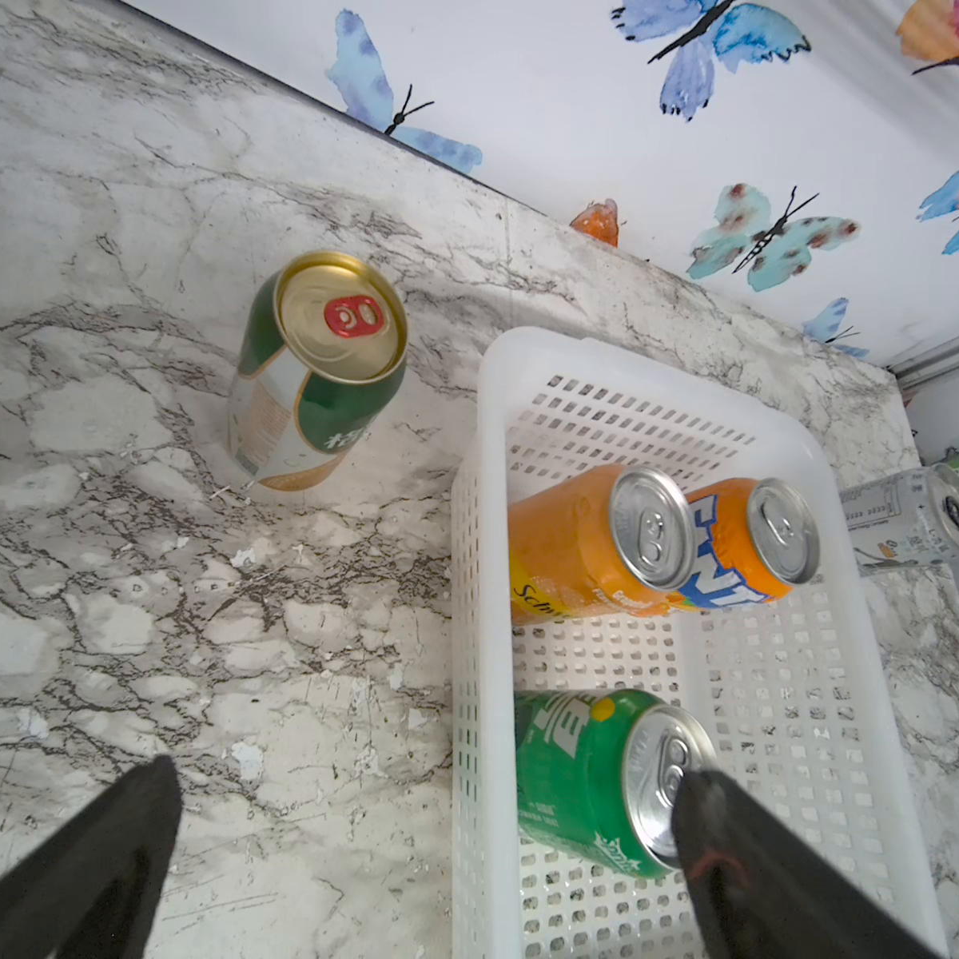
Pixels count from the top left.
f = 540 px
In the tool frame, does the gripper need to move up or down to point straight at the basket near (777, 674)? Down
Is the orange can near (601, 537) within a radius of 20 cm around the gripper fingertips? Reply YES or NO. YES
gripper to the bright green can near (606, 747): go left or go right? Right
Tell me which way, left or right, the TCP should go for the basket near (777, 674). Right
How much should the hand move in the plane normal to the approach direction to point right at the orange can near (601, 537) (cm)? Right: 7.4 cm, down: 3.1 cm
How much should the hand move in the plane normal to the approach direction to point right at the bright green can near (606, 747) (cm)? Right: 6.8 cm, down: 8.5 cm
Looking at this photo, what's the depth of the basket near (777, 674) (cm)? 33.3 cm
